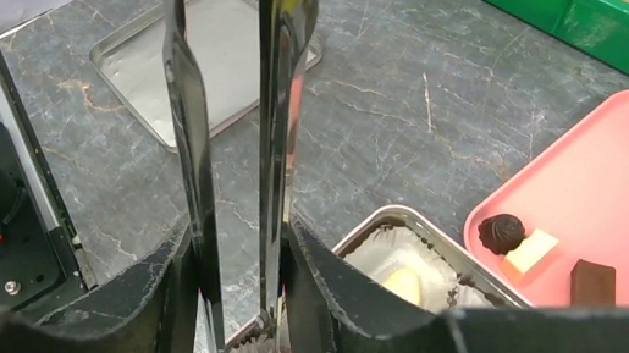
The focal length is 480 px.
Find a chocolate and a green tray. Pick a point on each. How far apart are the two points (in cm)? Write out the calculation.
Chocolate: pixel (501, 231), depth: about 32.4 cm
Green tray: pixel (583, 16), depth: about 39.1 cm
Difference across the image: about 19.7 cm
Depth difference = 39.1 - 32.4 = 6.7 cm
Distance = sqrt(difference across the image^2 + depth difference^2) = sqrt(19.7^2 + 6.7^2) = 20.8 cm
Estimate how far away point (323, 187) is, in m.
0.38
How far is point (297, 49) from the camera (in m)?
0.10
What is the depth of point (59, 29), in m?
0.55
